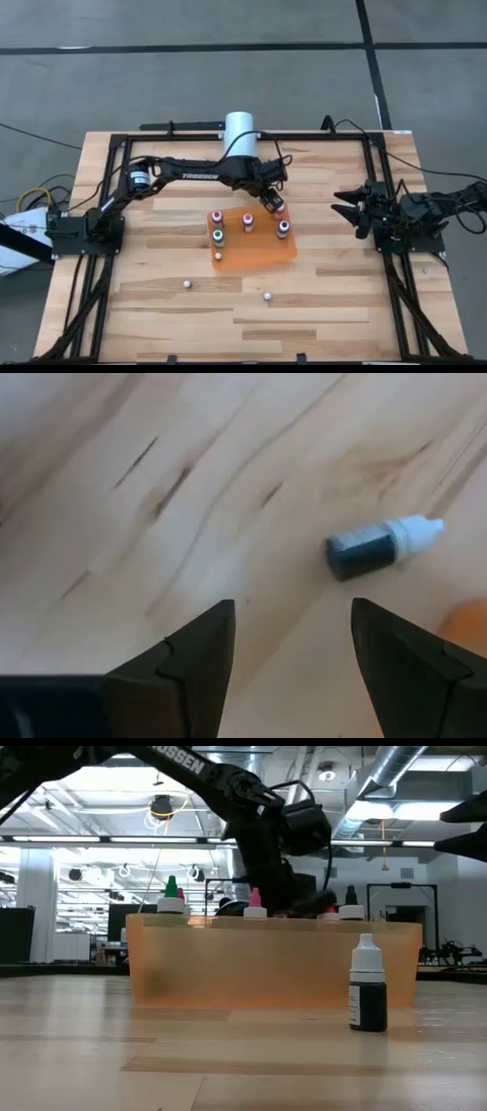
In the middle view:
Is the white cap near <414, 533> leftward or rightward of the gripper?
Right
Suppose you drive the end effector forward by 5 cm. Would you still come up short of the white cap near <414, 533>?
No
